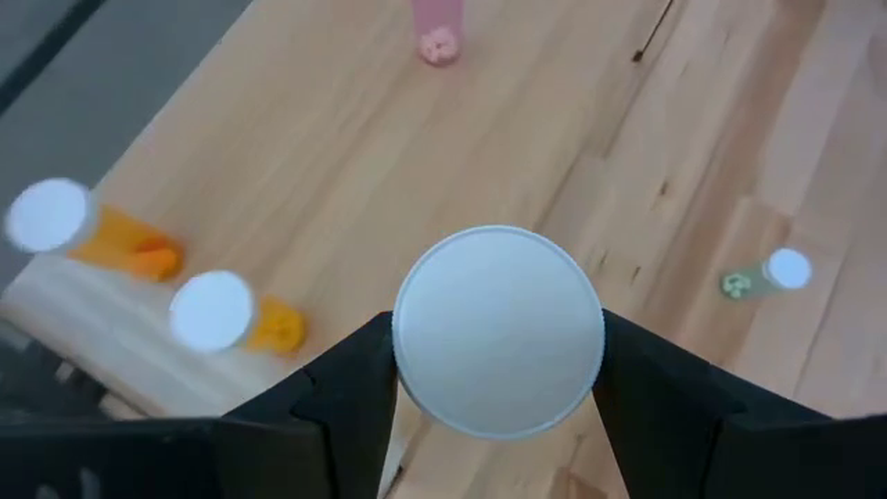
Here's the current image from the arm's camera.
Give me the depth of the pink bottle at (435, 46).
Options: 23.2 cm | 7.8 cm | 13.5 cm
23.2 cm

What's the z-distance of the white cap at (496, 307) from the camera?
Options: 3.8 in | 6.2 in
3.8 in

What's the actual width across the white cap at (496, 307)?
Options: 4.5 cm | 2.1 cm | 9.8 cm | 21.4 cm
4.5 cm

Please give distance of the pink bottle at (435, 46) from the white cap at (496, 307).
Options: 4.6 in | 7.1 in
7.1 in

